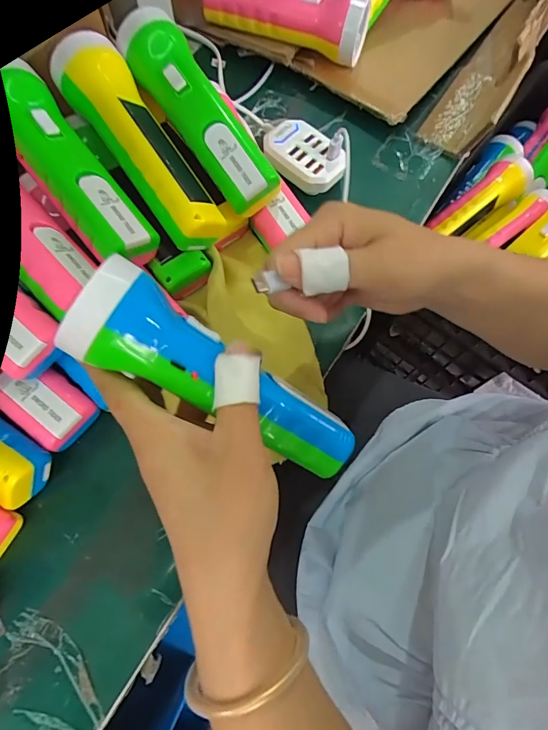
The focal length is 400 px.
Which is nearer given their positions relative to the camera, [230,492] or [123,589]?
[230,492]

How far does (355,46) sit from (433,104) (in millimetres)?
98

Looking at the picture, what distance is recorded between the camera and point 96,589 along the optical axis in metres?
0.257

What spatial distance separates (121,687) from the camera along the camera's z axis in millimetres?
242

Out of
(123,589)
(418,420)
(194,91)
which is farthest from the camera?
(418,420)

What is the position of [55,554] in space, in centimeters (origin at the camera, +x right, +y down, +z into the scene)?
(-14.4, 12.5, 26.2)

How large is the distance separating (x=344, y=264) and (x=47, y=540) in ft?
0.849

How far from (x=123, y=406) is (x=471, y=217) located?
1.564 ft

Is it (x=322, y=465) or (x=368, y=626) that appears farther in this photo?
(x=368, y=626)

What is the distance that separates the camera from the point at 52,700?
23.8 cm

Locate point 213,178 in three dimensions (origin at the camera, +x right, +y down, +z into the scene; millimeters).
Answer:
(-46, -143, 303)

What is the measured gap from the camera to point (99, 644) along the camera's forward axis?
247 mm

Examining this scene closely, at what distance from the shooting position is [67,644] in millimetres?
246

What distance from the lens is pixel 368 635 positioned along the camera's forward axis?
30.4cm

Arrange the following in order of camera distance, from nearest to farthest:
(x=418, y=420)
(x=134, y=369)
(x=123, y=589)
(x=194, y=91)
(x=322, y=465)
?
(x=134, y=369) < (x=322, y=465) < (x=123, y=589) < (x=194, y=91) < (x=418, y=420)

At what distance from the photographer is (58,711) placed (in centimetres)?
23.6

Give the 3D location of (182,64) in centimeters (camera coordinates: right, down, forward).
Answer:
(-6.9, -22.5, 29.7)

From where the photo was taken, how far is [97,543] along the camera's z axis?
0.871 ft

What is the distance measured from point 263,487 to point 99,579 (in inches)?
6.23

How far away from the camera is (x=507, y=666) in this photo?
7.22 inches

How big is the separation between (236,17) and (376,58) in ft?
0.540

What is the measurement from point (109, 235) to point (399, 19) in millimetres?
444

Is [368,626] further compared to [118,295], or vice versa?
[368,626]
